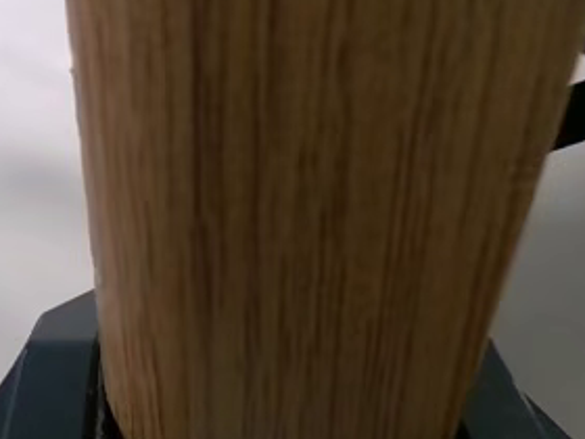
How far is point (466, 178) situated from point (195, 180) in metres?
0.018

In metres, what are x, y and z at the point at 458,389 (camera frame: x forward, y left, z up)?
(0.063, -0.012, -0.013)

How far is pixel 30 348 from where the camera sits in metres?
0.070

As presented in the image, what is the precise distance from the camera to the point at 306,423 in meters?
0.062

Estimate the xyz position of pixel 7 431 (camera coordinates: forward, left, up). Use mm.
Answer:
(62, 22, -17)

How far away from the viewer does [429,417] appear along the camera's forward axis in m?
0.064

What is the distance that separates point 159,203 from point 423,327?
0.020 metres

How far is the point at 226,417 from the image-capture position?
0.061m

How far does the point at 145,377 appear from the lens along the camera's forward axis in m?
0.061

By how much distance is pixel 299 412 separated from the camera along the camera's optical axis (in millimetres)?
61

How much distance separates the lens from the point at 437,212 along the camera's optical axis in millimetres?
56

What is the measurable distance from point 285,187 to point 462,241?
0.013 meters

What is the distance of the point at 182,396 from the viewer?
0.198 feet

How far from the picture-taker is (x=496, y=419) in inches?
2.77

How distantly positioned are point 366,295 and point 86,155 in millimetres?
21

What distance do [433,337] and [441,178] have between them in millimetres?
12

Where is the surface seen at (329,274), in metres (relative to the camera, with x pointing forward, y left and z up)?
(0.056, -0.002, -0.004)
